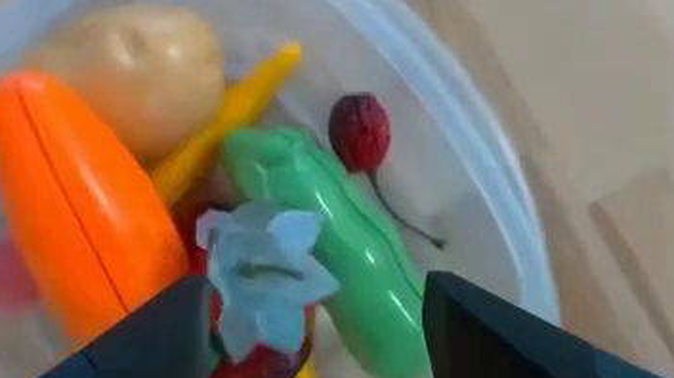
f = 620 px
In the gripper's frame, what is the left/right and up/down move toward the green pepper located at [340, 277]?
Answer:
right: 0.011 m / down: 0.024 m
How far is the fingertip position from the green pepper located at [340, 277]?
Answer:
0.059 m
